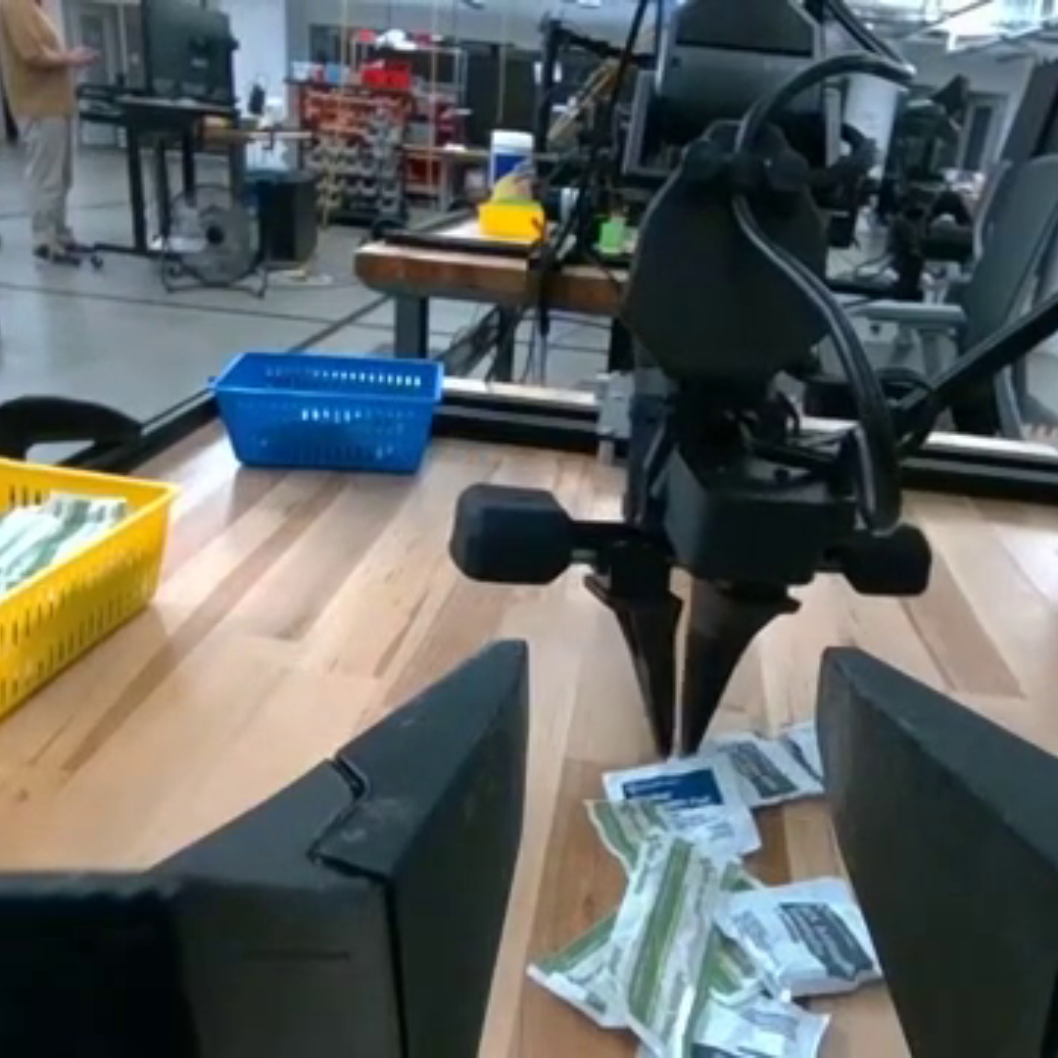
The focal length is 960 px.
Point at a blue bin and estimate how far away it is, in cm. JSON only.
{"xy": [324, 412], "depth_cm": 65.8}
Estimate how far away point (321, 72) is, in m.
3.92
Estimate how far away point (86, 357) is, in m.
3.35
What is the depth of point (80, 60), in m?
3.81
